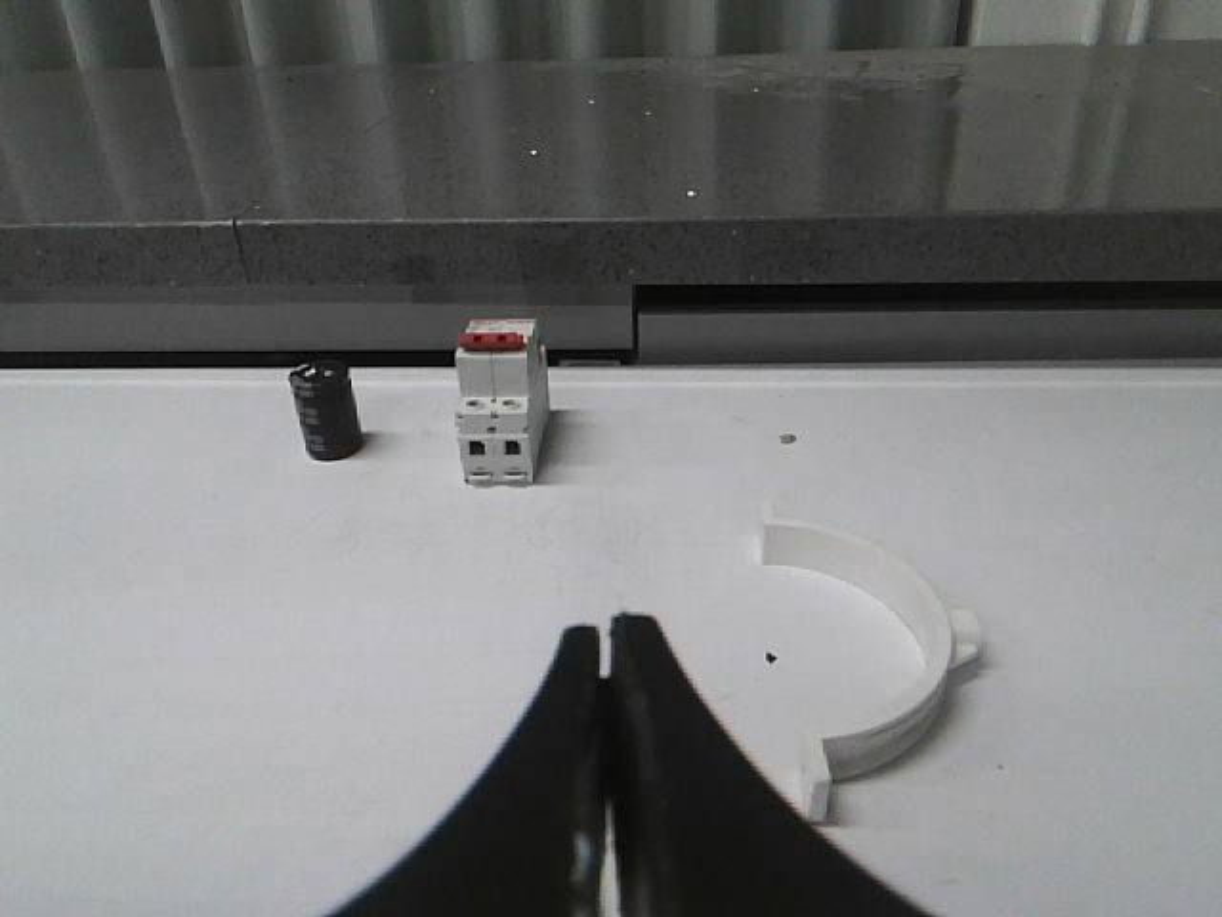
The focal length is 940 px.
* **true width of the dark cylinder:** 1.1 inches
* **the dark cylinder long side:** 2.0 inches
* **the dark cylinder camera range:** 18.7 inches
